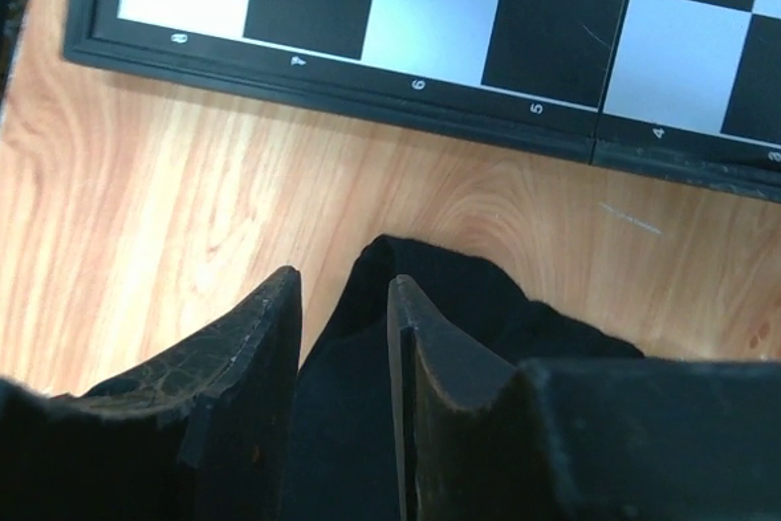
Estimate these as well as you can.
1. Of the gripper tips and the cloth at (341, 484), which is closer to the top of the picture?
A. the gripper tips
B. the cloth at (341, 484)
A
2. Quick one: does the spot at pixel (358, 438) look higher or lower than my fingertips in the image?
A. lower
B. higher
A
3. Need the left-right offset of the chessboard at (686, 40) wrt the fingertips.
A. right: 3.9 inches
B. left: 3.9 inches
A
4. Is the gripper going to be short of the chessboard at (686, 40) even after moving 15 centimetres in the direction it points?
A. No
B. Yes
A
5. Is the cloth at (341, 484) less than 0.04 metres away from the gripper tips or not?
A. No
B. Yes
A
